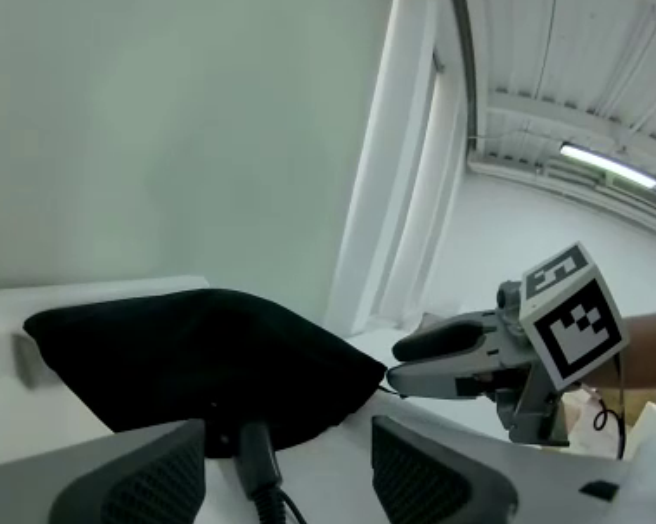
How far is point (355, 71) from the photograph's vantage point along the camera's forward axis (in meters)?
0.927

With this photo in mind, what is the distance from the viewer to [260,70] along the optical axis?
57.0 cm

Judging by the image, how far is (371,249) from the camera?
3.601 feet

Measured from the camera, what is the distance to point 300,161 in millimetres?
790

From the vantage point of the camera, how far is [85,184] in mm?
307

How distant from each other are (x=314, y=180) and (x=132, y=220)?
0.596 metres

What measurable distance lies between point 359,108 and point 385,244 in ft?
1.887

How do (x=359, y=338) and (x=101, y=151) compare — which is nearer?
(x=101, y=151)

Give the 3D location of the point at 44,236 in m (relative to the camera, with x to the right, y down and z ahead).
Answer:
(-0.421, -0.055, 0.260)

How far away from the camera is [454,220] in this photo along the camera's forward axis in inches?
133.25

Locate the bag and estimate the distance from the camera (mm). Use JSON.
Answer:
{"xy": [192, 357], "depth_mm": 190}

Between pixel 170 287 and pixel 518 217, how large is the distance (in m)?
3.830

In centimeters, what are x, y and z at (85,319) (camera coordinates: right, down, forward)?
(-21.7, 4.7, 17.2)

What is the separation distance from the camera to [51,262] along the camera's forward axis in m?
0.273

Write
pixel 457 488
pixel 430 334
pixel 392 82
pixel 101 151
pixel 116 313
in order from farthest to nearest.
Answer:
pixel 392 82 > pixel 101 151 > pixel 430 334 > pixel 116 313 > pixel 457 488

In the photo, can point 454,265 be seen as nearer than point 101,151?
No

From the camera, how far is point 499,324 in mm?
214

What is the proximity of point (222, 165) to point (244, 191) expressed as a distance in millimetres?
94
